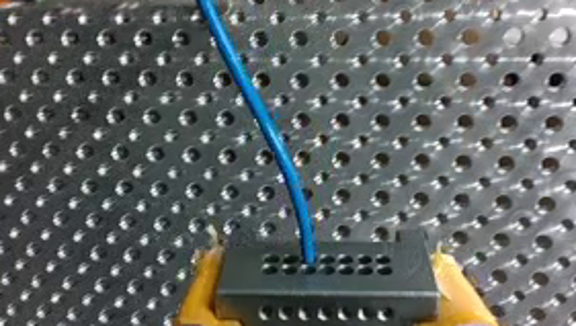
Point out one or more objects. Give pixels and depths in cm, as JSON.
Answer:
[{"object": "connector", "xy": [326, 277], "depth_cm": 11.6}]

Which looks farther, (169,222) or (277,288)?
(169,222)

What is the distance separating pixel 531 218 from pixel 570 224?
0.064ft

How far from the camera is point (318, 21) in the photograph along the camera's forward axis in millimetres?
299

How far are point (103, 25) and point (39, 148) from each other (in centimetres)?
7.9

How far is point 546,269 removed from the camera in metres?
0.304

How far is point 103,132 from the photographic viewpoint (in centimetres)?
34.0

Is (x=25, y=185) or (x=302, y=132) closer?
(x=302, y=132)

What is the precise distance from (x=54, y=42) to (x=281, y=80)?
0.398 feet

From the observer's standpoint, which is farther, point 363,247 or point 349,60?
point 349,60

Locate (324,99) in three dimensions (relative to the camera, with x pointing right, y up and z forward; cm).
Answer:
(1.9, 3.2, 31.0)

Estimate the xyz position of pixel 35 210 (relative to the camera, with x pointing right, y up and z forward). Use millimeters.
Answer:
(-143, -27, 358)

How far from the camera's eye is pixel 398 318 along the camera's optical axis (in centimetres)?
11.2

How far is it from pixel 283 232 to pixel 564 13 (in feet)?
0.566

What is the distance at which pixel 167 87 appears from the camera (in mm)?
322

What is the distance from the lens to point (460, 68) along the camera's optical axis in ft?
0.948

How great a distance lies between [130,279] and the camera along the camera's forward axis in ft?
1.171

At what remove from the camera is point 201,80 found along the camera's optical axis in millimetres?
317
